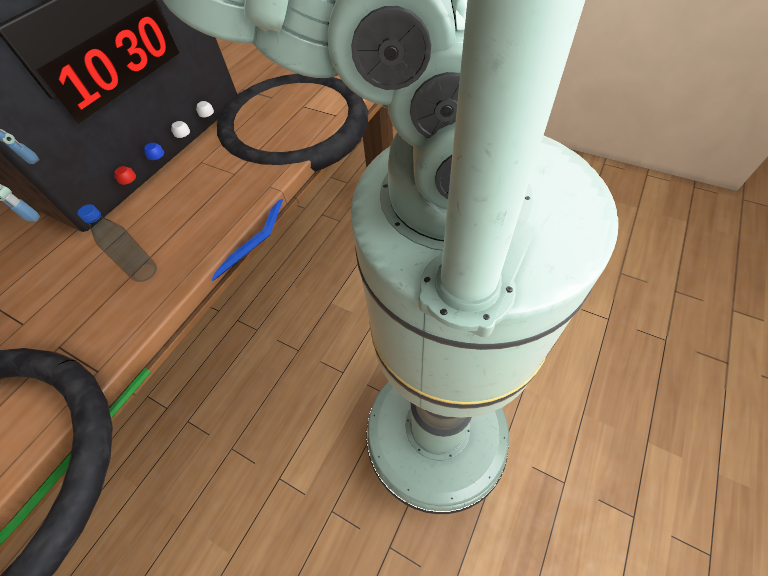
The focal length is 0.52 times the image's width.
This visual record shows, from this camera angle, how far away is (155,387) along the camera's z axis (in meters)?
1.660

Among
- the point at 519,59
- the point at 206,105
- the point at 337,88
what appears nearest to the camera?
the point at 519,59

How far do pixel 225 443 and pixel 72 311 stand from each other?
0.831 m

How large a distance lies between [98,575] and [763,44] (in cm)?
305.5

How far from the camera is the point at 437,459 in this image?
118.6 cm

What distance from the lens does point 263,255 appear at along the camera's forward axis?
2006mm

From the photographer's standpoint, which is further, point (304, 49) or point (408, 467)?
point (408, 467)

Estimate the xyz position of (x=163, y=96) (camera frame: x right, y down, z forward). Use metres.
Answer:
(-0.575, -0.499, 1.062)

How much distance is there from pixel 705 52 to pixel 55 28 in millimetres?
2213

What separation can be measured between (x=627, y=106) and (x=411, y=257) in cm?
212.4

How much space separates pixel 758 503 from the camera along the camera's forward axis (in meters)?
1.313

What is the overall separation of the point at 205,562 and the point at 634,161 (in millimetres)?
2612

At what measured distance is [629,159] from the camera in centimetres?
217.5

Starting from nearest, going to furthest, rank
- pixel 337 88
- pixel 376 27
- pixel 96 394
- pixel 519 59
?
pixel 519 59 → pixel 376 27 → pixel 96 394 → pixel 337 88

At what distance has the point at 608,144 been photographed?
85.31 inches

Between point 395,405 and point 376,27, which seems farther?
point 395,405

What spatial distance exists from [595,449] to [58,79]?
1825 mm

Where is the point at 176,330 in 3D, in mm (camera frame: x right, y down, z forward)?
(-459, 94, 901)

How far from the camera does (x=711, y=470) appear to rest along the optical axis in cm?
137.3

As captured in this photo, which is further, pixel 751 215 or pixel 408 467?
pixel 751 215

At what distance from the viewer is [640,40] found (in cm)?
175.7

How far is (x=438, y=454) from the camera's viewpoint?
119.1cm

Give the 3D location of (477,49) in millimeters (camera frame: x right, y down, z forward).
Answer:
(44, -113, 192)
